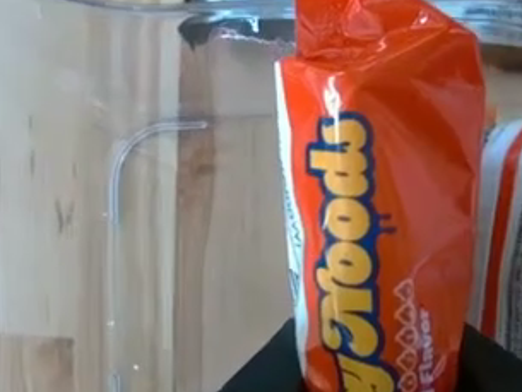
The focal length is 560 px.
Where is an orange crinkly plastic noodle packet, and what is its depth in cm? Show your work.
Pixel: (380, 266)
Endpoints: (290, 261), (469, 261)
Size in pixels = 469 - 290 = 179 px
Real size ≈ 2.5 cm
Distance = focal length * real size / size in pixels = 560 * 2.5 / 179 = 7.8 cm
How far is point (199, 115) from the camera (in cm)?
22.5
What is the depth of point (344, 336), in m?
0.076
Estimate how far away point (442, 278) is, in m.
0.077
